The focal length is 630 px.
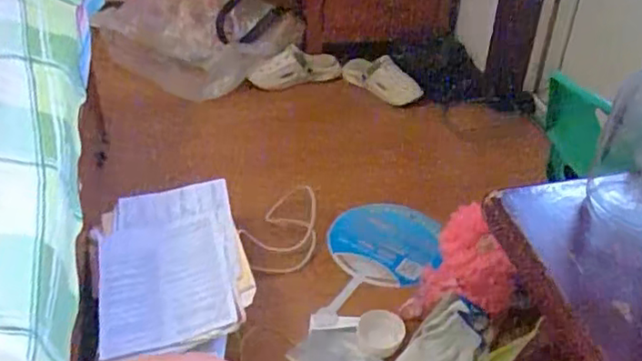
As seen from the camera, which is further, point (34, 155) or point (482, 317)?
point (482, 317)

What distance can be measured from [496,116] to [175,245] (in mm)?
1072

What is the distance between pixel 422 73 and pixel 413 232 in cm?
59.9

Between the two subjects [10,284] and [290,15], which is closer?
[10,284]

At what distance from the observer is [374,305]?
1.250 metres

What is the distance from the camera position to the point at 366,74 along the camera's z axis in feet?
5.923

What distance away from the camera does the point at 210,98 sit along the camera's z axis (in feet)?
6.453

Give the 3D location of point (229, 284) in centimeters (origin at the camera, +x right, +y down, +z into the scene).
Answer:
(-15.6, 18.2, 115.3)

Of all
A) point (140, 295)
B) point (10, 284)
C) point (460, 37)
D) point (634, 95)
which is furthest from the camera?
point (460, 37)

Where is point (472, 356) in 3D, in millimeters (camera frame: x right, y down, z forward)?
(277, 323, 1137)

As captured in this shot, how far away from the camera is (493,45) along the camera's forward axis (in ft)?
5.951

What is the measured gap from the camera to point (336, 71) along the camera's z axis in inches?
72.60

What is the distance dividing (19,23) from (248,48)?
2.674ft

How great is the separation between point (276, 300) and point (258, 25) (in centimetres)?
111.4

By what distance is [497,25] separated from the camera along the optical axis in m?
1.828

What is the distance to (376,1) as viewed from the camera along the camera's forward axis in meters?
1.699

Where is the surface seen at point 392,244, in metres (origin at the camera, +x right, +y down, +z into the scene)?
(0.162, 0.143, 1.415)

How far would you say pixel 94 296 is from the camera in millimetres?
1129

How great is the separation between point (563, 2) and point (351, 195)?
0.895 m

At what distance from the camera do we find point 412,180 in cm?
198.2

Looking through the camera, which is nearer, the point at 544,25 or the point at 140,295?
the point at 140,295

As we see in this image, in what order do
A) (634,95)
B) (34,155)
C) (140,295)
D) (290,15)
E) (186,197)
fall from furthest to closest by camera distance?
(290,15) → (186,197) → (140,295) → (34,155) → (634,95)

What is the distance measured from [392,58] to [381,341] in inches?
36.28
